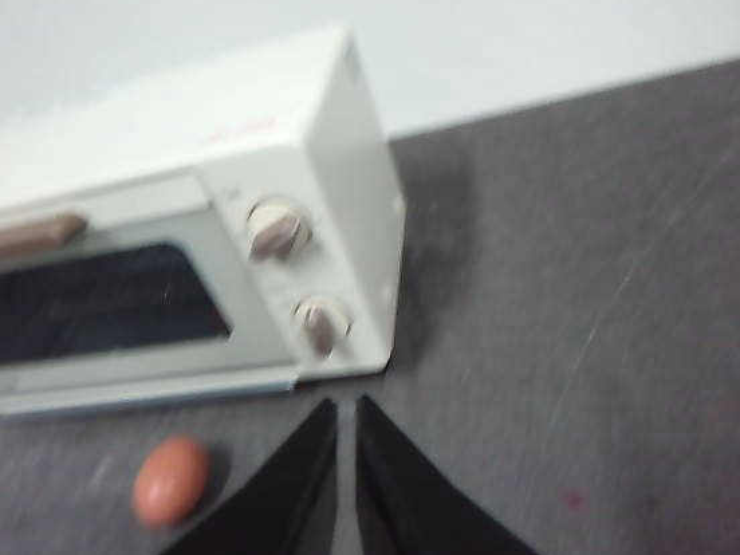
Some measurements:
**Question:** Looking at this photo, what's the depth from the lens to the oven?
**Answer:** ~0.359 m

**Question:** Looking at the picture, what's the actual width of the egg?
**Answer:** ~0.044 m

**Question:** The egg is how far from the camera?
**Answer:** ~0.378 m

